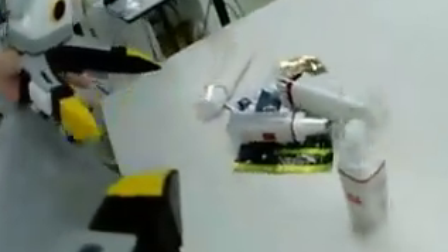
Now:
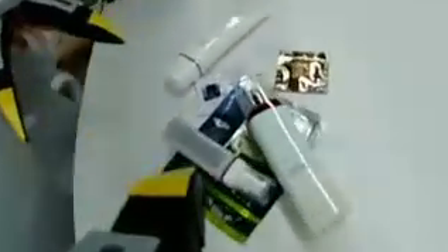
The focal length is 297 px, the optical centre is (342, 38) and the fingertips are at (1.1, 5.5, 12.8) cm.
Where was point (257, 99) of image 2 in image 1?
[286, 81]
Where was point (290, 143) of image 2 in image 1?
[332, 97]
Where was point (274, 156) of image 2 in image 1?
[323, 111]
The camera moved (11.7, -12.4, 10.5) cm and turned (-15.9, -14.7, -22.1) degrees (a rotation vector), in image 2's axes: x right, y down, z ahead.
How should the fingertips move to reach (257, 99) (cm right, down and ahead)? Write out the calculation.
In image 1: (286, 81)
Lens distortion: small
Without the rotation = (286, 81) rotated by (15.9, 14.7, 22.1) degrees = (365, -10)
Parallax in y = -10 - 99 = -109 px
Pixels from centre = -10 - 38 = -48 px
Depth = (focal length * move down - pixels from centre * move ahead) / parallax = (297 * (-12.4) - (-48) * 10.5) / (-109) = (-3682.8 - (-504)) / (-109) = -3178.8 / (-109) = 29.2 cm
Right of the camera ~ -8.6 cm
Down from the camera ~ 6.3 cm
Offset = (right, down, depth) - fingertips = (-8.6, 6.3, 29.2) - (1.1, 5.5, 12.8) = (-9.7, 0.8, 16.4) cm
Between the fingers? no
